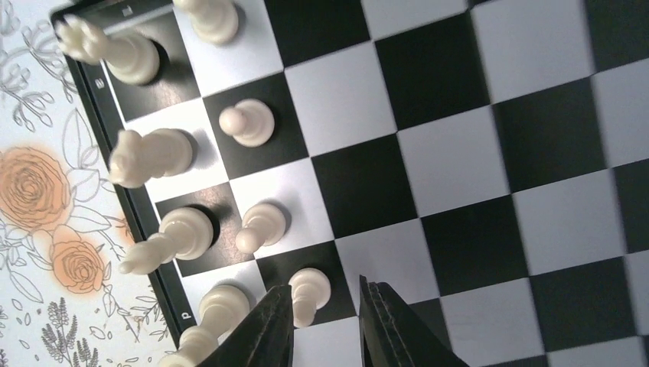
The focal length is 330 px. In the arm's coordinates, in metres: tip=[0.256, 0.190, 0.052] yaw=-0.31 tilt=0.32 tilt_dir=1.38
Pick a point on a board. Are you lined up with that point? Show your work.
Board: pixel (449, 166)
Spot straight below the gripper: (336, 267)
Offset right in the picture ≈ 0.040 m
Offset up in the picture ≈ 0.038 m
Picture right, in the arm's axes = (cos(yaw), sin(yaw)) = (cos(-0.31), sin(-0.31)) = (0.952, -0.305)
Picture up, in the arm's axes = (-sin(yaw), cos(yaw)) = (0.305, 0.952)
Move = offset right × picture right + offset up × picture up = 0.040 × (0.952, -0.305) + 0.038 × (0.305, 0.952) = (0.050, 0.024) m
Goal = tip + move = (0.256, 0.190) + (0.050, 0.024) = (0.306, 0.214) m
Distance to move = √(0.050² + 0.024²) = 0.055 m
Lined up (within 0.02 m)? 0.055 ≥ 0.02, so no
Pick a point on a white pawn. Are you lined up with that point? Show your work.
White pawn: pixel (246, 120)
Spot straight below the gripper: (336, 267)
Offset right in the picture ≈ -0.026 m
Offset up in the picture ≈ 0.054 m
Picture right, in the arm's axes = (cos(yaw), sin(yaw)) = (cos(-0.31), sin(-0.31)) = (0.952, -0.305)
Picture up, in the arm's axes = (-sin(yaw), cos(yaw)) = (0.305, 0.952)
Move = offset right × picture right + offset up × picture up = -0.026 × (0.952, -0.305) + 0.054 × (0.305, 0.952) = (-0.008, 0.059) m
Goal = tip + move = (0.256, 0.190) + (-0.008, 0.059) = (0.248, 0.249) m
Distance to move = √((-0.008)² + 0.059²) = 0.060 m
Lined up (within 0.02 m)? 0.060 ≥ 0.02, so no
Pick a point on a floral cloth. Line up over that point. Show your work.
Floral cloth: pixel (82, 319)
Spot straight below the gripper: (336, 267)
Offset right in the picture ≈ -0.124 m
Offset up in the picture ≈ -0.036 m
Picture right, in the arm's axes = (cos(yaw), sin(yaw)) = (cos(-0.31), sin(-0.31)) = (0.952, -0.305)
Picture up, in the arm's axes = (-sin(yaw), cos(yaw)) = (0.305, 0.952)
Move = offset right × picture right + offset up × picture up = -0.124 × (0.952, -0.305) + (-0.036) × (0.305, 0.952) = (-0.129, 0.004) m
Goal = tip + move = (0.256, 0.190) + (-0.129, 0.004) = (0.127, 0.194) m
Distance to move = √((-0.129)² + 0.004²) = 0.129 m
Already lined up (within 0.02 m)? 0.129 ≥ 0.02, so no
